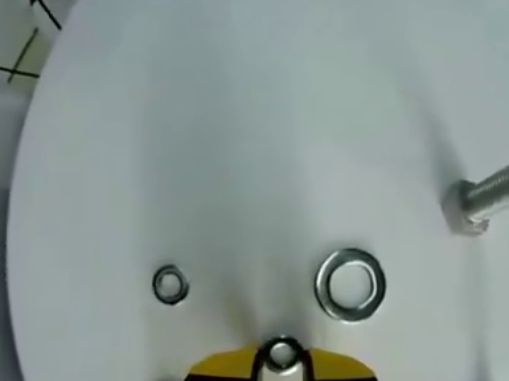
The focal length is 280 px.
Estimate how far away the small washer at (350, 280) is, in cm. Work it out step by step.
Real span ≈ 3.4 cm
Opposite edges: (350, 249), (350, 322)
Span in the image = 322 - 249 = 73 px
Distance from the camera = focal length * real span / span in the image = 280 * 3.4 / 73 = 13.0 cm
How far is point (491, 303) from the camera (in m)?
0.123
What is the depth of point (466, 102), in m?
0.153
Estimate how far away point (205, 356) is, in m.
0.120
